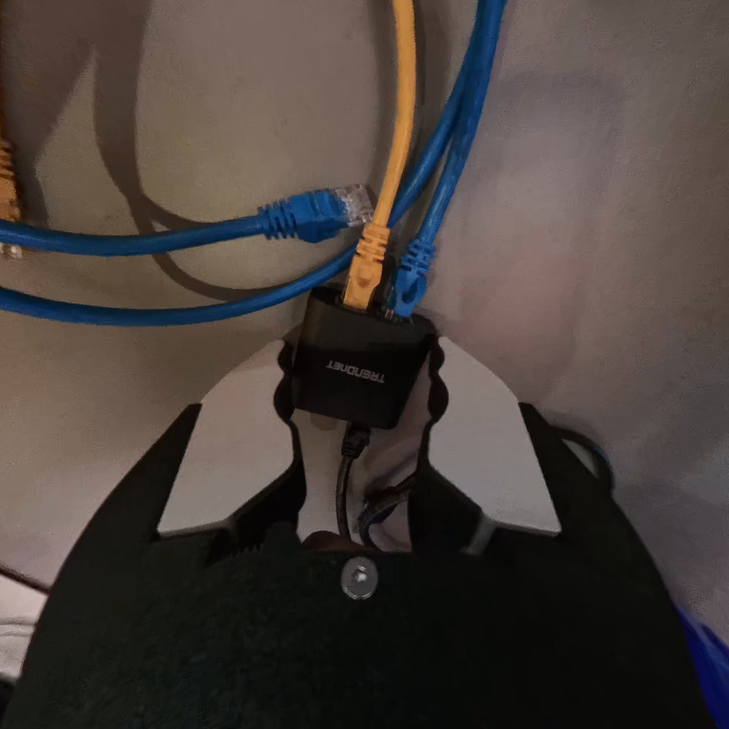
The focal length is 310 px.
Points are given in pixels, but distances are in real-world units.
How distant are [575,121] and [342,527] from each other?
8.20 inches

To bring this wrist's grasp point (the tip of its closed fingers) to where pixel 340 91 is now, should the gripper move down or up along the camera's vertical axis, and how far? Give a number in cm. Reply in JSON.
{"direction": "up", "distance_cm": 8.3}

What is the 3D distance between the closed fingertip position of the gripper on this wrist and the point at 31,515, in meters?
0.254

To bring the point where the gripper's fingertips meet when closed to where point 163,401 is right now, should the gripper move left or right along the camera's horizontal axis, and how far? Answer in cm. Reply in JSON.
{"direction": "left", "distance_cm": 10.5}

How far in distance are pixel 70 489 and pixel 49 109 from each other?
0.202 meters

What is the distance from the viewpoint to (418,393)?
0.526 ft

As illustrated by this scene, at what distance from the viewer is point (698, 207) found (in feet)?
0.392

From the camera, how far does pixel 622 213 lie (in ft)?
0.396

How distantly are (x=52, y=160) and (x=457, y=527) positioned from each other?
18.1 centimetres

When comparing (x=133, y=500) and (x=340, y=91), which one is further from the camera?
(x=340, y=91)

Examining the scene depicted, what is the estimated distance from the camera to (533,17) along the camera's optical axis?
9.5 centimetres

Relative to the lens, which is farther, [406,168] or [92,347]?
[92,347]

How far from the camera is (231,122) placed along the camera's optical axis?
0.107 meters

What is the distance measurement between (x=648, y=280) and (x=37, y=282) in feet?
0.871

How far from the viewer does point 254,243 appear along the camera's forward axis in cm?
12.6

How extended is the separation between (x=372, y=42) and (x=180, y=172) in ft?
0.261

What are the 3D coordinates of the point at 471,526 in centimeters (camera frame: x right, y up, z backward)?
(2.2, -3.4, -6.4)

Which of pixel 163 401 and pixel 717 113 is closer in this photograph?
pixel 717 113

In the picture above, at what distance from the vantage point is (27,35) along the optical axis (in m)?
0.097

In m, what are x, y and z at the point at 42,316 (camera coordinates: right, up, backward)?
(-0.099, 0.015, -0.094)

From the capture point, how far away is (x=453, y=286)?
0.441 feet

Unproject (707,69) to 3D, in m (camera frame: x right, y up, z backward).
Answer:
(0.113, 0.097, -0.101)

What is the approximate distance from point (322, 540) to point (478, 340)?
0.353ft

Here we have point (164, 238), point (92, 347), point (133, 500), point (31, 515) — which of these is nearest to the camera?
point (133, 500)

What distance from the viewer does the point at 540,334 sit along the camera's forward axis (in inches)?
5.70

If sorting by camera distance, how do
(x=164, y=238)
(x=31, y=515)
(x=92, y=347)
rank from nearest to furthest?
(x=164, y=238)
(x=92, y=347)
(x=31, y=515)

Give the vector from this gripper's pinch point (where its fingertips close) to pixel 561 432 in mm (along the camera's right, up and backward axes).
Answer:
(107, -46, -21)
